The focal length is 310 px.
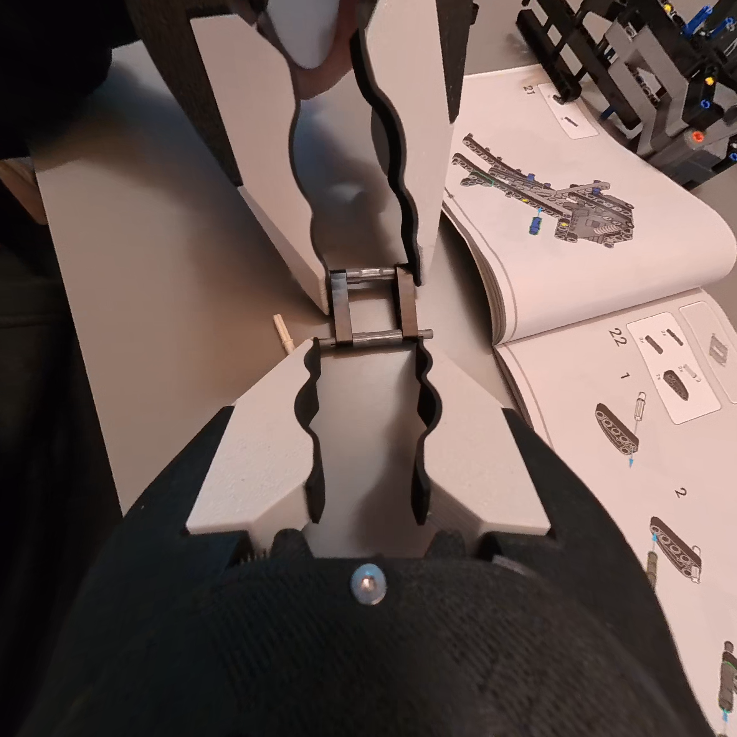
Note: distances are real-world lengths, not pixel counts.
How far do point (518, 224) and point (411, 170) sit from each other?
0.07 meters

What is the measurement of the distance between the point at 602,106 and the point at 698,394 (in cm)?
20.1

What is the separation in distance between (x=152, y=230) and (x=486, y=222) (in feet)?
0.59

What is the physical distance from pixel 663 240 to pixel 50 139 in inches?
13.34

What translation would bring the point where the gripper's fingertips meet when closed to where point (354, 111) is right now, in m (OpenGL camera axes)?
(-0.009, 0.151, -0.046)

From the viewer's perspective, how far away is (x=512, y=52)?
0.22 meters

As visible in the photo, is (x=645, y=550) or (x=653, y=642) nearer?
(x=653, y=642)

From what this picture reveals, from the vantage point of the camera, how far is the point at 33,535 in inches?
6.12

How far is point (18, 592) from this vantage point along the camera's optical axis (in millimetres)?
147

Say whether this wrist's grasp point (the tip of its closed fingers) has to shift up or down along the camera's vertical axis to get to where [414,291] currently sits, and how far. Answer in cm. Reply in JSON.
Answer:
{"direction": "up", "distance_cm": 2.4}

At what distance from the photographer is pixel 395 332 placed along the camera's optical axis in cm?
15.1

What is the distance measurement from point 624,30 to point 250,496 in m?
0.30

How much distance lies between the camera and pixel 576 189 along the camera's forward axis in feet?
0.57

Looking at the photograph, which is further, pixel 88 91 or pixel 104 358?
pixel 88 91

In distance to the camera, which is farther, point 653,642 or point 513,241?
point 513,241

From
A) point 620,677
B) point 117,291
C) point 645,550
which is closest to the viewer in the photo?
point 620,677

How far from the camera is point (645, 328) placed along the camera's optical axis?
0.16m

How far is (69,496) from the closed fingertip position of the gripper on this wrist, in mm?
189

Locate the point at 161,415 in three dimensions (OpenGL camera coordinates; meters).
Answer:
(-0.095, -0.022, -0.142)

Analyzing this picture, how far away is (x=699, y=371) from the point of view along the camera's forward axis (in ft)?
0.52

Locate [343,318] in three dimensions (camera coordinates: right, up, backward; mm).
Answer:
(-12, 24, -148)

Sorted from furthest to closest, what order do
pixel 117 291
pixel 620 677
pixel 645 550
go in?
pixel 117 291
pixel 645 550
pixel 620 677

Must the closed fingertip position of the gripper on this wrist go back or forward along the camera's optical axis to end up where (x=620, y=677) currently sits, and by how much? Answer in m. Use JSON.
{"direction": "back", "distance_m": 0.112}

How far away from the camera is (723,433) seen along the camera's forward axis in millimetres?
152

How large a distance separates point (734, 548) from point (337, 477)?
180mm

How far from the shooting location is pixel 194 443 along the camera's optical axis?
0.259 ft

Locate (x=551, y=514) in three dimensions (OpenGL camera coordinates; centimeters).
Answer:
(3.8, -3.0, -6.4)
